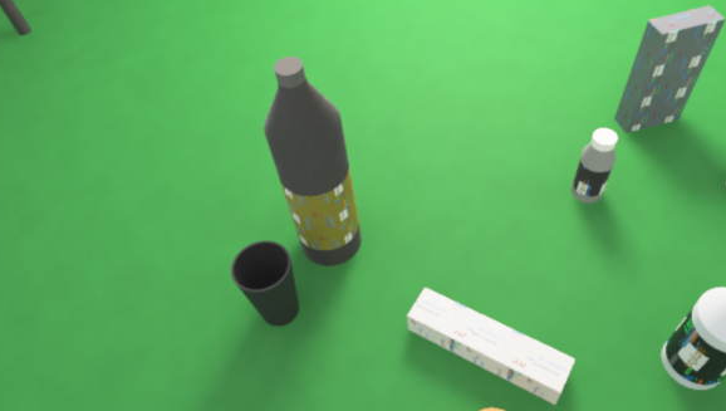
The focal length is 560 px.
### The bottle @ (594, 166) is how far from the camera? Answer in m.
0.760 m

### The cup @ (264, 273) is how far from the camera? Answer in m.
0.732 m

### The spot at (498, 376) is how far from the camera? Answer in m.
0.670 m

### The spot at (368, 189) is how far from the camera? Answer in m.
0.875 m

